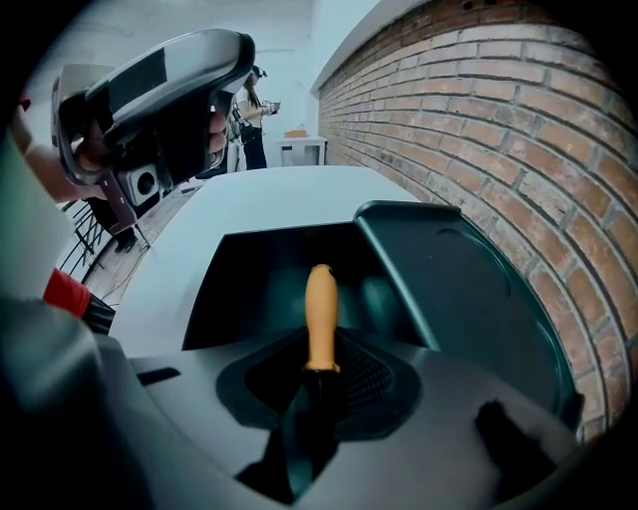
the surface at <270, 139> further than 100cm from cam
Yes.
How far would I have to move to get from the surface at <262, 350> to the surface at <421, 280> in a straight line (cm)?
10.0cm.
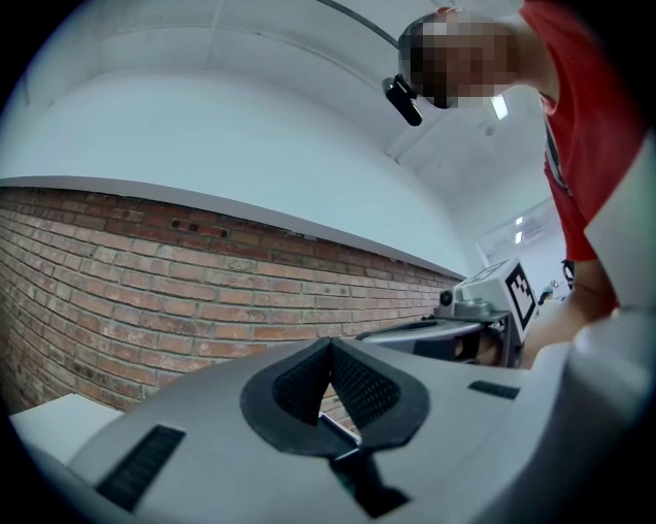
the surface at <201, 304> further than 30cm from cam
Yes.
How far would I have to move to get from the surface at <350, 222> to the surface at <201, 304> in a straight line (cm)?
68.3cm.
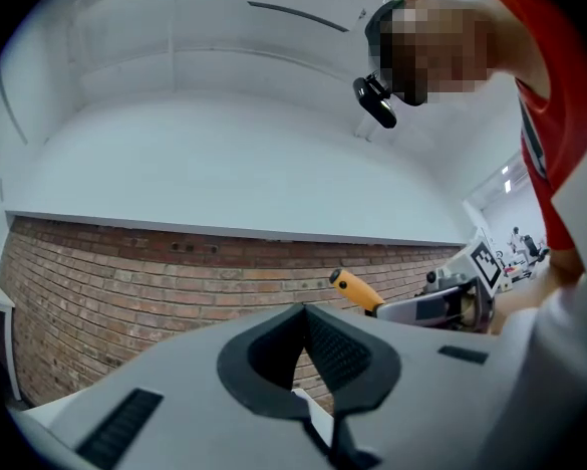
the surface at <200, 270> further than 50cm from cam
Yes.
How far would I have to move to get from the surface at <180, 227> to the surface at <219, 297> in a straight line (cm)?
35.8cm.
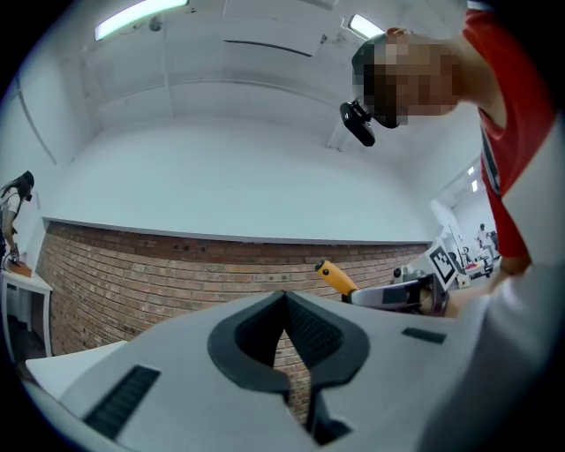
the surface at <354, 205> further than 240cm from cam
No.
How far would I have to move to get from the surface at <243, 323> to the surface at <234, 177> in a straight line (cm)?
106.9cm.
